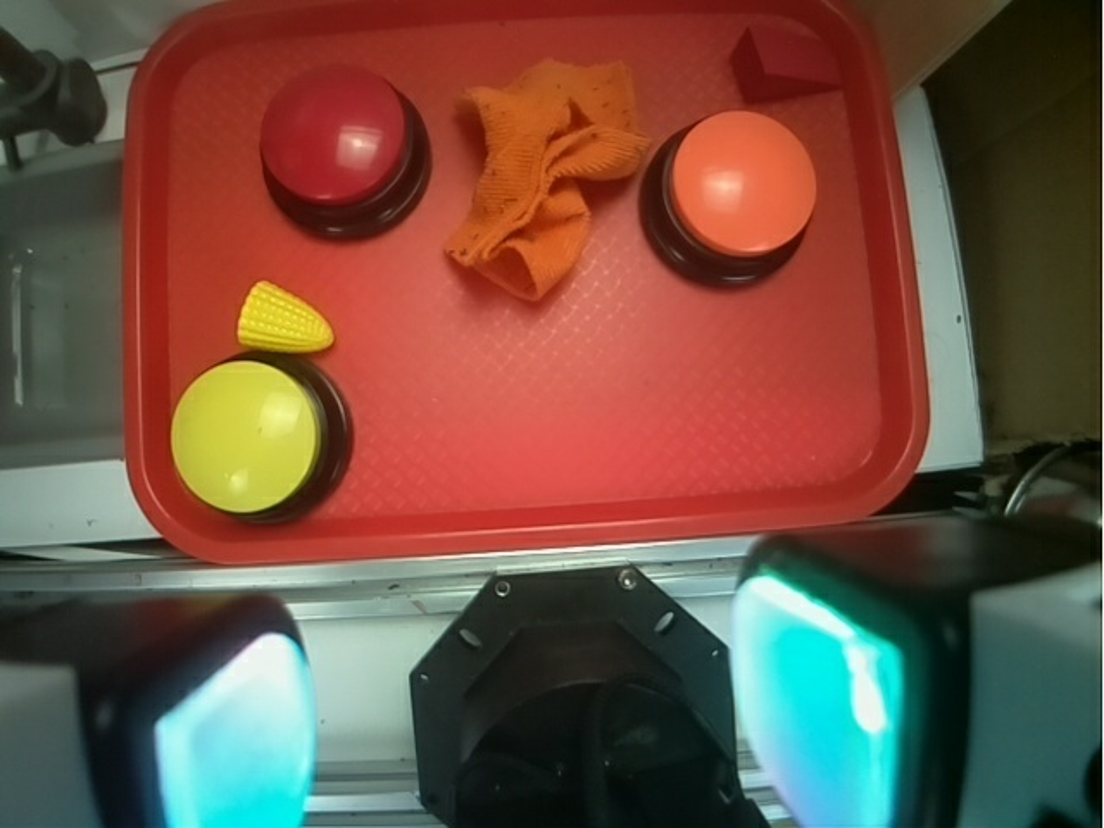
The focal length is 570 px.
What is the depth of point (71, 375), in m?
0.291
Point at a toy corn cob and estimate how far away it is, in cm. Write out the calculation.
Position in the image: (282, 321)
Edges: (240, 314), (329, 322)
Span in pixels = √((329 − 240)² + (322 − 314)²) = 89 px
Real span ≈ 4.1 cm
Distance from the camera = focal length × real span / span in pixels = 570 × 4.1 / 89 = 26.3 cm
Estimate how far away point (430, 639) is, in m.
0.289
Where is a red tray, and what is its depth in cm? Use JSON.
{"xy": [604, 433], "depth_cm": 29.5}
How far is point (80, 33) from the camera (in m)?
0.286
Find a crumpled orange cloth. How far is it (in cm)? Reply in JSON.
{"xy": [537, 163], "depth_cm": 23.4}
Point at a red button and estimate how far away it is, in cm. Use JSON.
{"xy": [338, 135], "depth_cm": 26.2}
